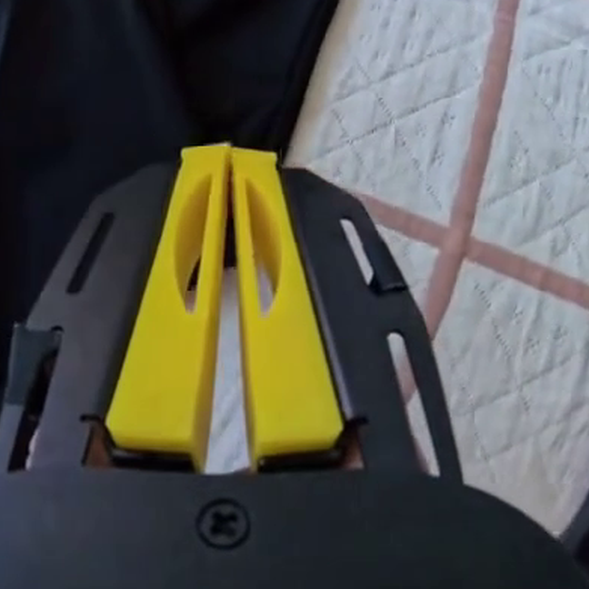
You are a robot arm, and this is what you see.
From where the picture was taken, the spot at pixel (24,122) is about 9.1in away.
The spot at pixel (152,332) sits 2.9in from the camera.
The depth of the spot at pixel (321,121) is 8.1in.
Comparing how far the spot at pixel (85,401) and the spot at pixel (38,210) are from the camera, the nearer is the spot at pixel (85,401).
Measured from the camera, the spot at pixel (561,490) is 6.9in away.
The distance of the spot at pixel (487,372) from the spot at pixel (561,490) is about 2.9in.
